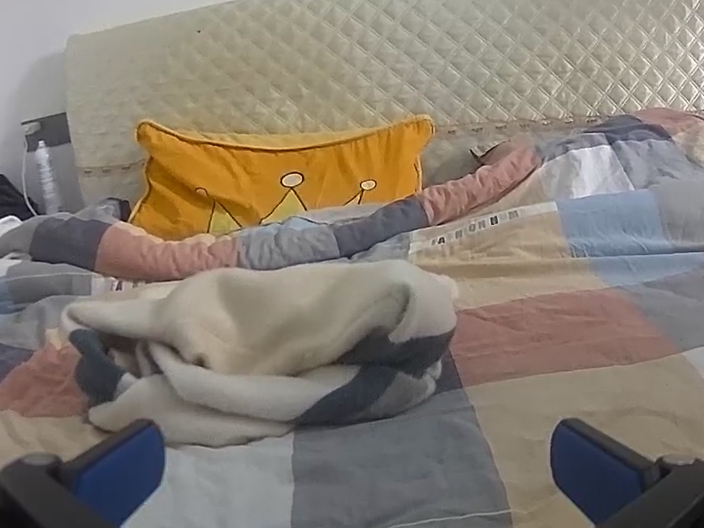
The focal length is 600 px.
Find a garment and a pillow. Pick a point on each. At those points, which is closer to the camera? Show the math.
Garment: at (238, 354), depth ~ 61.2 cm
Pillow: at (220, 182), depth ~ 121.5 cm
Depths: 61.2 < 121.5
Closer to the camera: garment
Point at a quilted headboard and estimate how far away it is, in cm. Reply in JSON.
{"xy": [459, 50], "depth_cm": 130.1}
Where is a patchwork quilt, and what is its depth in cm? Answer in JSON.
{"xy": [649, 285], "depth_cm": 75.0}
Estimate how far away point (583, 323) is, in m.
0.677
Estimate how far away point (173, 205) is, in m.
1.213
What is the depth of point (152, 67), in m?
1.340
